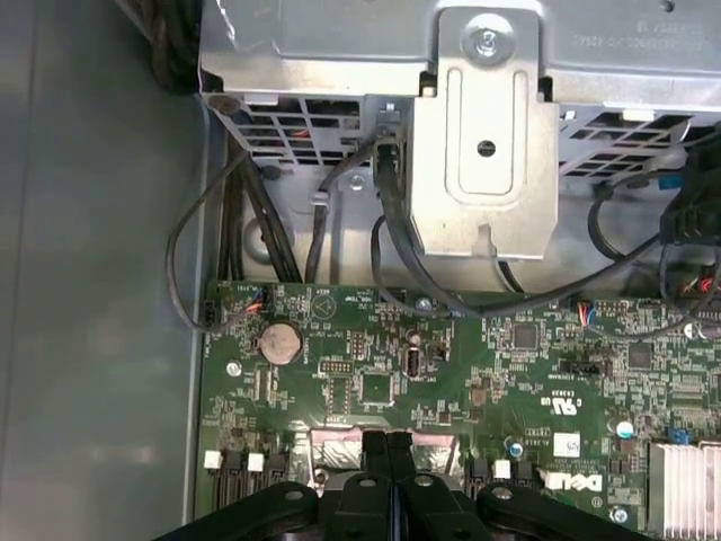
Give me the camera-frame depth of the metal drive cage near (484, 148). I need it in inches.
5.9in
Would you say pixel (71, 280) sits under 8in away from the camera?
yes
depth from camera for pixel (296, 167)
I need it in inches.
9.4in
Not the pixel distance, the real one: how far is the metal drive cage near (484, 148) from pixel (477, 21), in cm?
4.3cm
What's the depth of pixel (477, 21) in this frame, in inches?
5.9in
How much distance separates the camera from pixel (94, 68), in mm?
131mm
